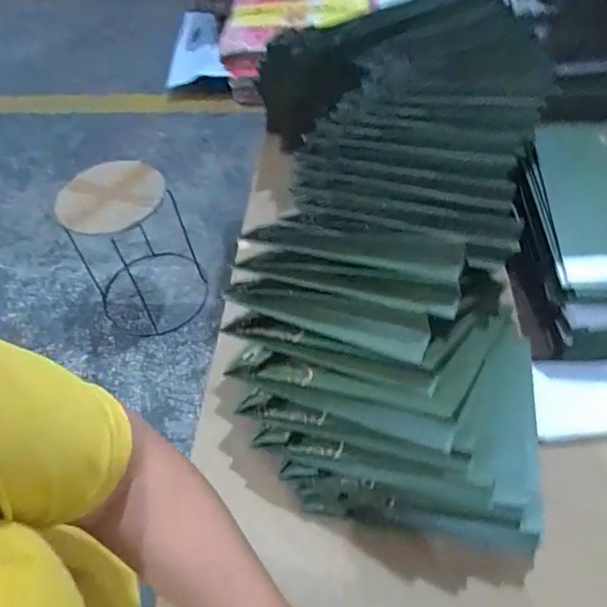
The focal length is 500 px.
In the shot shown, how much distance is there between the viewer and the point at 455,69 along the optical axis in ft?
2.22

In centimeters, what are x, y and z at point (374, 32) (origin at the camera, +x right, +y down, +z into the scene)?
(10.3, -39.3, 73.0)

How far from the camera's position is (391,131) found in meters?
0.64

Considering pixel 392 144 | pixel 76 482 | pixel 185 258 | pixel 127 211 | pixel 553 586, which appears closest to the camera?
pixel 76 482

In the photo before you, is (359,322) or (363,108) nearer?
(359,322)

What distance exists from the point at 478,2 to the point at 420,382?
0.58 meters

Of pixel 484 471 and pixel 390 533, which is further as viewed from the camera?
pixel 390 533

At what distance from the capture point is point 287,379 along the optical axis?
0.54 metres

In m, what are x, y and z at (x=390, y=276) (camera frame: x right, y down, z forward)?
(0.090, -0.028, 0.524)

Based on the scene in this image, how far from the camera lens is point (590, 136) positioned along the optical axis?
2.528ft

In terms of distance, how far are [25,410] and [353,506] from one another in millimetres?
399

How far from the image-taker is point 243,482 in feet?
1.97

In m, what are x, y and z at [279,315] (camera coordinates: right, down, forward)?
(-0.027, 0.013, 0.556)

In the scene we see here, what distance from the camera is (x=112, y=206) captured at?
1224 millimetres

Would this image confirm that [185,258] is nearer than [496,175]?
No

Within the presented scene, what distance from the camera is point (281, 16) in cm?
101.4

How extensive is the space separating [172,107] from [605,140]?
5.641ft

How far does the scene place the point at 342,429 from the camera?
0.52 meters

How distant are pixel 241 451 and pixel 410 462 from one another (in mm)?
226

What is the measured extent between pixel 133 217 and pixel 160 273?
423 millimetres

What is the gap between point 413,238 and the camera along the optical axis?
0.56 m

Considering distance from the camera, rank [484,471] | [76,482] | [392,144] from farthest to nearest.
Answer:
[392,144] > [484,471] > [76,482]

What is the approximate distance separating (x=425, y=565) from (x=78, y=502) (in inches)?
16.13
